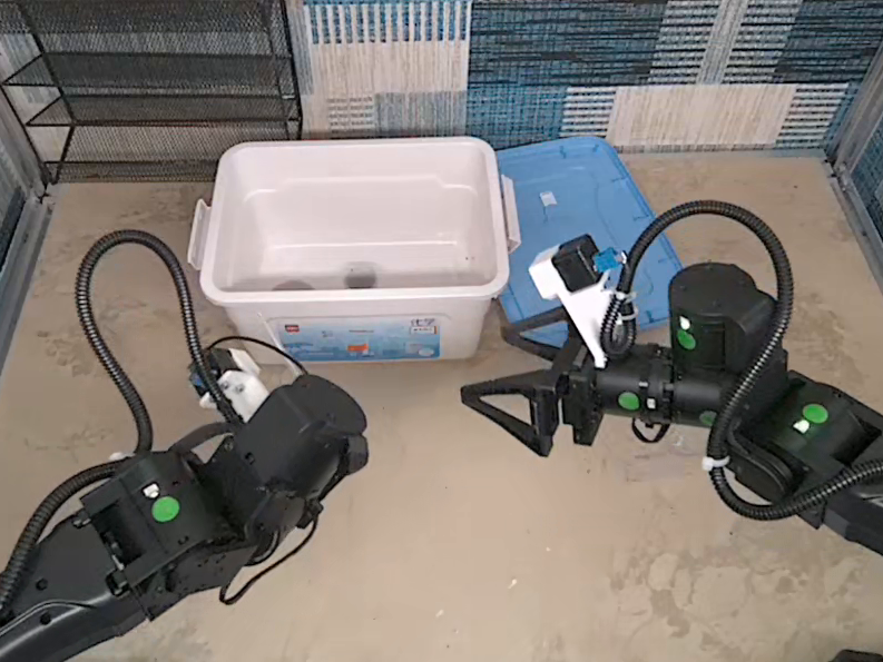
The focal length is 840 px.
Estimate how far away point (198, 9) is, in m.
1.076
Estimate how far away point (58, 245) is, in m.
1.147
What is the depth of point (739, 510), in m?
0.547
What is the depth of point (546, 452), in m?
0.630
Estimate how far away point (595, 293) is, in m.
0.618
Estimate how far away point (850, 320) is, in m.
1.062
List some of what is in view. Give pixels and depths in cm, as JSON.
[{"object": "clear plastic pipette", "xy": [352, 509], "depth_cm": 90.3}, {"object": "black wire shelf rack", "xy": [116, 53], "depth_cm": 112.2}]
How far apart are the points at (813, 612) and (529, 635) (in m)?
0.285
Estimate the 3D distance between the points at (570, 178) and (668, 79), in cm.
19.4
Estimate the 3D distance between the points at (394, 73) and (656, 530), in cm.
66.6
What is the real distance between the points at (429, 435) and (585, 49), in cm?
56.5
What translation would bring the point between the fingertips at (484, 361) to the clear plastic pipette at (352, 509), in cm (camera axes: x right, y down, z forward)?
-12.4, 18.6, 20.2
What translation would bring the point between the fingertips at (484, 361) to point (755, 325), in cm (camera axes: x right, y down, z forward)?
15.8, -4.5, -16.3
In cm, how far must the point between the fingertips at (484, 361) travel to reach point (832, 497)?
27.3
